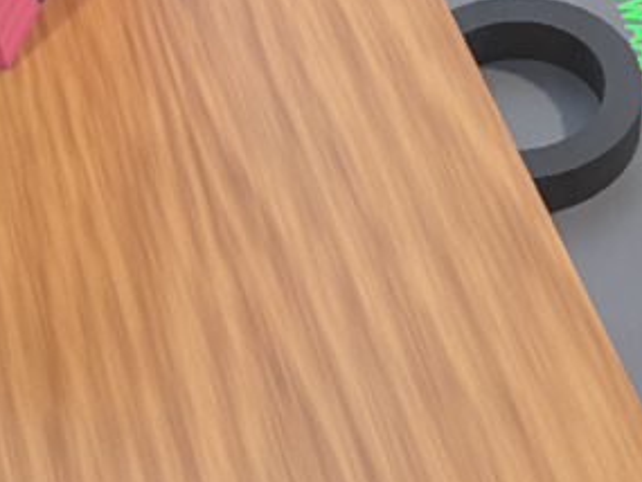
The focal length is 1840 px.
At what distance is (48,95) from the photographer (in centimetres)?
39.9

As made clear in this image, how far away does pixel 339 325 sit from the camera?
0.353 meters

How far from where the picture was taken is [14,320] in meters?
0.361

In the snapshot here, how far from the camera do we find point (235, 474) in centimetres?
33.4

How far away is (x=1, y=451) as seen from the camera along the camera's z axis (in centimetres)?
34.2

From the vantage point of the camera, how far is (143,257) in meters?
0.368
